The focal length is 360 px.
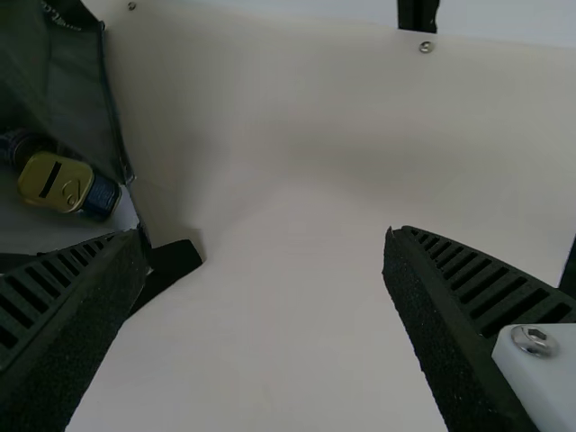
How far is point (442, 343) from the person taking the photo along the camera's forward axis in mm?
74

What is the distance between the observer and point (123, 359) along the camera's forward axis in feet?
1.100

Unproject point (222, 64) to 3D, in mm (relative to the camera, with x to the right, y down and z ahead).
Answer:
(-79, -182, 424)

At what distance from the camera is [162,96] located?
0.438m

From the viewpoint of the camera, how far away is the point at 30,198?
1.245 ft

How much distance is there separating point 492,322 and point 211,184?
32.9 centimetres

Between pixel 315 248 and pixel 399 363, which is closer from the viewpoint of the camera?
pixel 399 363

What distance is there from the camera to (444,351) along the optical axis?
0.240ft

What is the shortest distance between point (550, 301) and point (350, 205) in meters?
0.245

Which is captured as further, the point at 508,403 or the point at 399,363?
the point at 399,363

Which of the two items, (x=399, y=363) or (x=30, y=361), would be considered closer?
(x=30, y=361)

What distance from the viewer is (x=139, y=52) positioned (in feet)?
1.578

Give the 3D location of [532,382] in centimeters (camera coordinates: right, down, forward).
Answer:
(3.8, 2.6, 5.5)

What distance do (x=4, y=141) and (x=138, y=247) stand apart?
0.430 metres

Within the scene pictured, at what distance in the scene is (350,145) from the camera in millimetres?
337

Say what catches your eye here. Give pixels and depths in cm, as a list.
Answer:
- tin (56, 183): 37.7 cm

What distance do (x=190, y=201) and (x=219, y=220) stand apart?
0.145ft

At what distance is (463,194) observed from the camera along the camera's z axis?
0.952ft
